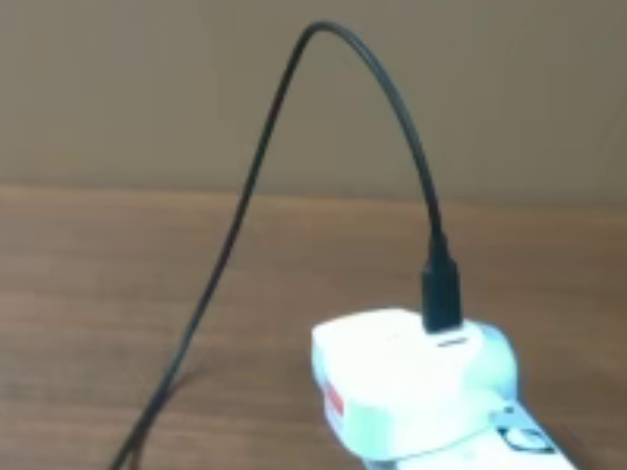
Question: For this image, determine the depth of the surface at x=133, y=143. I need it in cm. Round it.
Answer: ~66 centimeters.

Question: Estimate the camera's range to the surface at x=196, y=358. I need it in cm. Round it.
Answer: ~48 centimeters.

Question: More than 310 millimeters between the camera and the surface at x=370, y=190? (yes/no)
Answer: Yes.

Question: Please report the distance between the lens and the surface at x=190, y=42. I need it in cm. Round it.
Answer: ~63 centimeters.

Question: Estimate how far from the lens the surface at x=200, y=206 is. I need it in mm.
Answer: ~642 millimeters.

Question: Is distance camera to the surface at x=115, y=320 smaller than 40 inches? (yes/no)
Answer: Yes.

